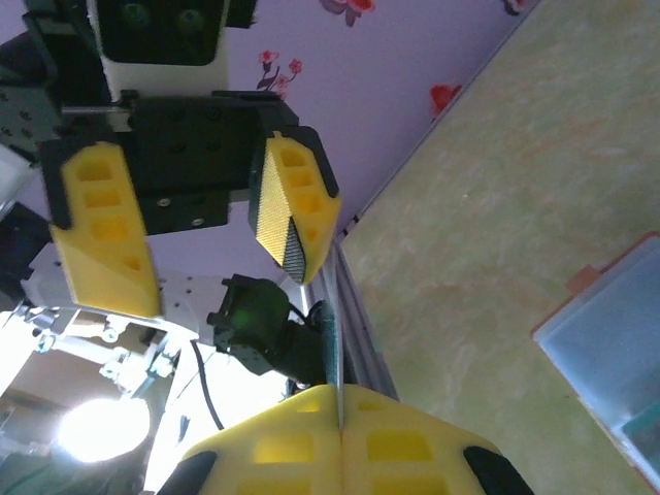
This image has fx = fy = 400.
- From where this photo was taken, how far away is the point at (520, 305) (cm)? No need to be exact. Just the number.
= 31
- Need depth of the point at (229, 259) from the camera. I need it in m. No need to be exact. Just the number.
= 0.76
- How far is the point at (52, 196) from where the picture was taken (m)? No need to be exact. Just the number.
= 0.13
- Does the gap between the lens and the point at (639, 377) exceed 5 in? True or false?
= True.
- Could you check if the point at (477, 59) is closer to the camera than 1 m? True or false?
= True.
